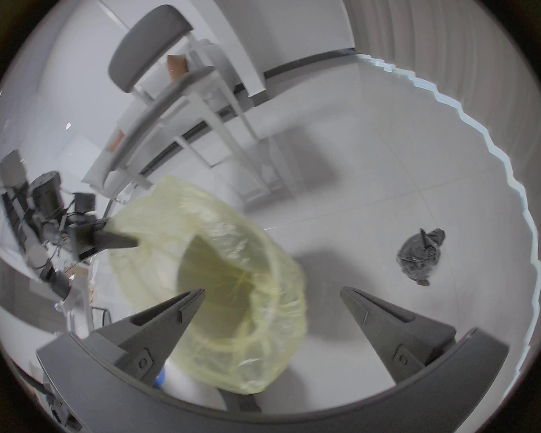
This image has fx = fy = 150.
Q1. Estimate the camera's range to point 163,192. No need to be exact.
A1. 196 millimeters

Q2. Estimate the camera's range to point 157,165. No need to be exact.
A2. 1435 millimeters

Q3. Estimate the camera's range to point 303,161. No need to be exact.
A3. 562 millimeters

